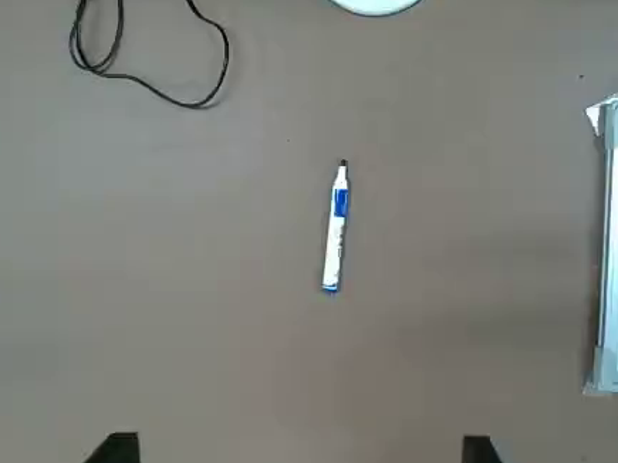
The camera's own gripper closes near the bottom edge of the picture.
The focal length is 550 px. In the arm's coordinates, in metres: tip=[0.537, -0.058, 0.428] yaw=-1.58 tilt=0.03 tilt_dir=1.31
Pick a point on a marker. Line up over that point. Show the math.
Marker: pixel (341, 189)
Going straight down, the gripper lands at: (344, 264)
Gap right in the picture ≈ -0.003 m
Gap up in the picture ≈ 0.078 m
Picture right, in the arm's axes = (cos(yaw), sin(yaw)) = (cos(-1.58), sin(-1.58)) = (-0.009, -1.000)
Picture up, in the arm's axes = (-sin(yaw), cos(yaw)) = (1.000, -0.009)
Move = gap right × picture right + gap up × picture up = -0.003 × (-0.009, -1.000) + 0.078 × (1.000, -0.009) = (0.078, 0.002) m
Goal = tip + move = (0.537, -0.058) + (0.078, 0.002) = (0.615, -0.056) m
Distance to move = √(0.078² + 0.002²) = 0.078 m
Lined up before the move (within 0.02 m)? 0.078 ≥ 0.02, so no
